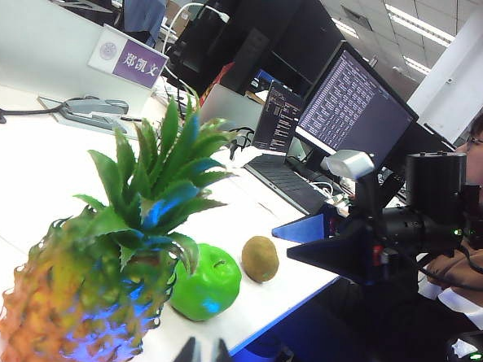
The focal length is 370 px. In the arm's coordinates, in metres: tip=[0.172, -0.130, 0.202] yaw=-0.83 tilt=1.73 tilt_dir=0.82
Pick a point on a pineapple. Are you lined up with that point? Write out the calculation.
Pineapple: at (80, 300)
Spot straight below the gripper: below the image
Gap right in the image ~ -0.047 m
Gap up in the image ~ 0.104 m
Image right, in the arm's axes = (cos(yaw), sin(yaw)) = (cos(-0.83), sin(-0.83)) = (0.675, -0.738)
Image up, in the arm's axes = (-sin(yaw), cos(yaw)) = (0.738, 0.675)
Move = gap right * image right + gap up * image up = -0.047 * (0.675, -0.738) + 0.104 * (0.738, 0.675) = (0.045, 0.105) m
Goal = tip + move = (0.172, -0.130) + (0.045, 0.105) = (0.217, -0.025) m
Length of the move = sqrt(0.045**2 + 0.105**2) = 0.114 m
Lined up (within 0.02 m)? 0.114 >= 0.02, so no
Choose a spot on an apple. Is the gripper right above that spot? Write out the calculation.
Apple: at (207, 281)
Spot straight below the gripper: below the image
Gap right in the image ~ 0.041 m
Gap up in the image ~ 0.254 m
Image right, in the arm's axes = (cos(yaw), sin(yaw)) = (cos(-0.83), sin(-0.83)) = (0.675, -0.738)
Image up, in the arm's axes = (-sin(yaw), cos(yaw)) = (0.738, 0.675)
Move = gap right * image right + gap up * image up = 0.041 * (0.675, -0.738) + 0.254 * (0.738, 0.675) = (0.215, 0.141) m
Goal = tip + move = (0.172, -0.130) + (0.215, 0.141) = (0.387, 0.011) m
Length of the move = sqrt(0.215**2 + 0.141**2) = 0.257 m
Lined up (within 0.02 m)? 0.257 >= 0.02, so no
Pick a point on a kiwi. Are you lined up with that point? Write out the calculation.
Kiwi: at (261, 259)
Spot straight below the gripper: below the image
Gap right in the image ~ 0.122 m
Gap up in the image ~ 0.401 m
Image right, in the arm's axes = (cos(yaw), sin(yaw)) = (cos(-0.83), sin(-0.83)) = (0.675, -0.738)
Image up, in the arm's axes = (-sin(yaw), cos(yaw)) = (0.738, 0.675)
Move = gap right * image right + gap up * image up = 0.122 * (0.675, -0.738) + 0.401 * (0.738, 0.675) = (0.378, 0.181) m
Goal = tip + move = (0.172, -0.130) + (0.378, 0.181) = (0.550, 0.051) m
Length of the move = sqrt(0.378**2 + 0.181**2) = 0.419 m
Lined up (within 0.02 m)? 0.419 >= 0.02, so no
